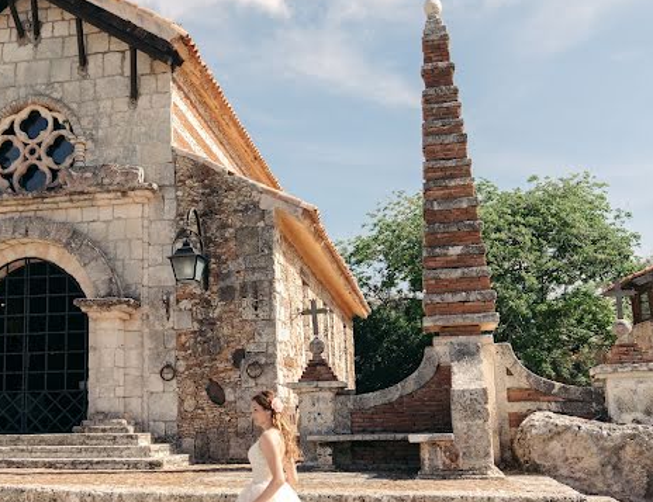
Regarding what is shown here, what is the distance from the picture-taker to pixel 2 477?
852cm

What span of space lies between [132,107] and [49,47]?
191 centimetres

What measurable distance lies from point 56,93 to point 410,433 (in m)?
7.82

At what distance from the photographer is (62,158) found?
1210 cm

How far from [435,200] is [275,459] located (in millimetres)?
5406

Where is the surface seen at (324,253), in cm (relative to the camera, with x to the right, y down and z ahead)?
(-4, 6, 1356)

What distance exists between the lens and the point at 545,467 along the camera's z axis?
855 cm

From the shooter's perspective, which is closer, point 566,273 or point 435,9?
point 435,9

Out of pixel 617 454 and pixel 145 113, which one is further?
pixel 145 113

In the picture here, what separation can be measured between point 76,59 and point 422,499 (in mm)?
9156

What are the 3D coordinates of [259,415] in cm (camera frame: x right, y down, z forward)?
(-43, 105, 477)

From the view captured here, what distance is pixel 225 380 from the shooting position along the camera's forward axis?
10.8 meters

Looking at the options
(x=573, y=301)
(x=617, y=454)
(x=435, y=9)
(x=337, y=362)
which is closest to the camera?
(x=617, y=454)

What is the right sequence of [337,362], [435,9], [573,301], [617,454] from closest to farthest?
1. [617,454]
2. [435,9]
3. [337,362]
4. [573,301]

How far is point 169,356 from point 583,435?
577cm

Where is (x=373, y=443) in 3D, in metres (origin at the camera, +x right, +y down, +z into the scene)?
(0.56, 2.32, 9.07)

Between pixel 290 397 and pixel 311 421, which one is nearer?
pixel 311 421

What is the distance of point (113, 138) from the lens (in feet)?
38.8

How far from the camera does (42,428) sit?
11.6m

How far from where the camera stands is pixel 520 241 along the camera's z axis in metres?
23.6

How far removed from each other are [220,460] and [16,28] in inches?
307

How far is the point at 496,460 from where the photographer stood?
9141 millimetres

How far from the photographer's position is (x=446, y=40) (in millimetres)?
10251
